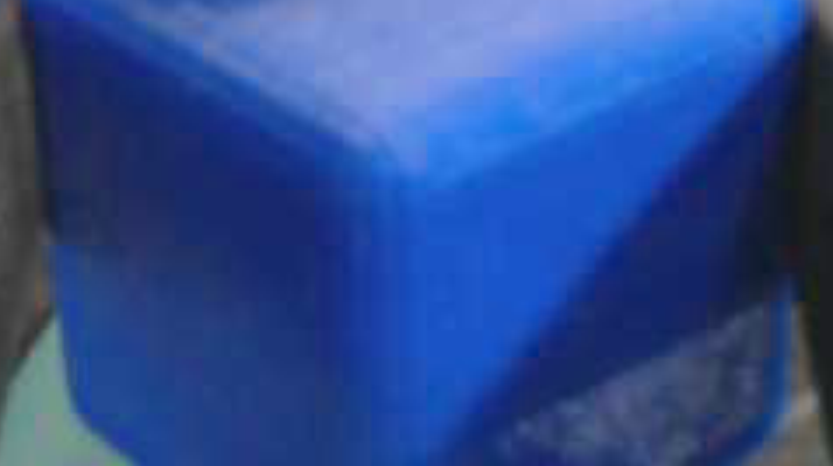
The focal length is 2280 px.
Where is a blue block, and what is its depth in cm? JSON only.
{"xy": [414, 127], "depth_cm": 12.8}
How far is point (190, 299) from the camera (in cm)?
14.2
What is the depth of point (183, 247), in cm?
14.0
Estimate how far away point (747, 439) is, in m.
0.156
